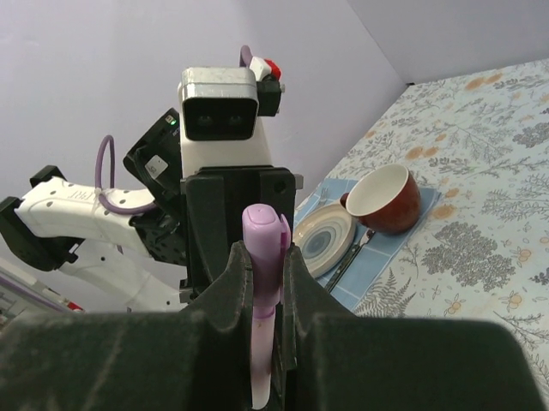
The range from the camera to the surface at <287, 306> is 8 cm.
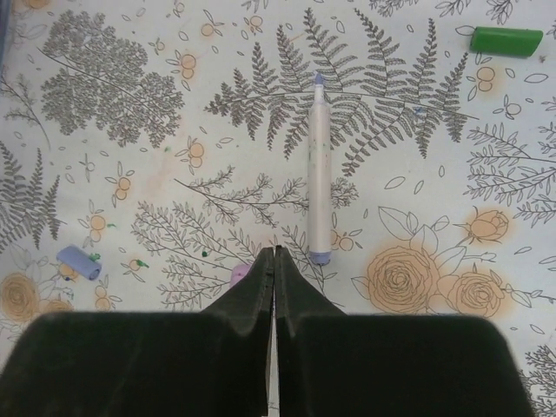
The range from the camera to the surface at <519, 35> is 17 cm.
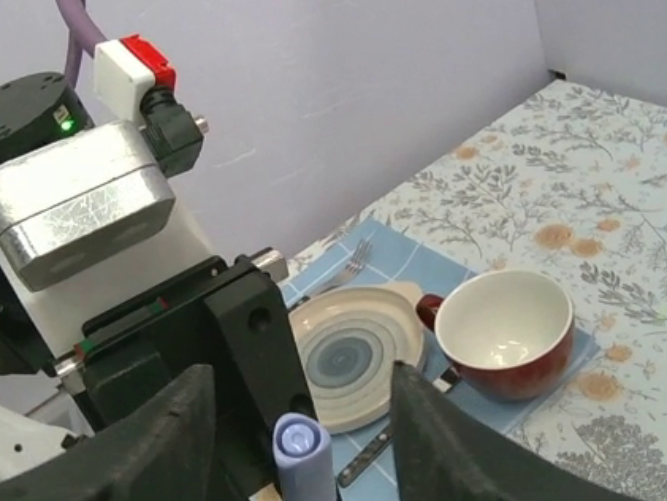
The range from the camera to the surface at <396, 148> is 89 cm.
